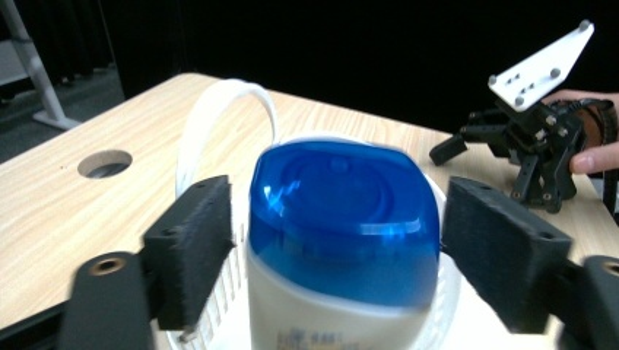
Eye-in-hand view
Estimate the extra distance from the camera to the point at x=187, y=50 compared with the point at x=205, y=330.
109.6 centimeters behind.
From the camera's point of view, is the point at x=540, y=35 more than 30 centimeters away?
Yes
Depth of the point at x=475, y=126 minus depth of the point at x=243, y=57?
About -79.0 centimeters.
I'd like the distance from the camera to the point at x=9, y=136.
135.4 centimeters, roughly.
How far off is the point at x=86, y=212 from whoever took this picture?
Its depth is about 27.2 centimeters.
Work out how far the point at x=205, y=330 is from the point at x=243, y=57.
My estimate is 109.9 centimeters.
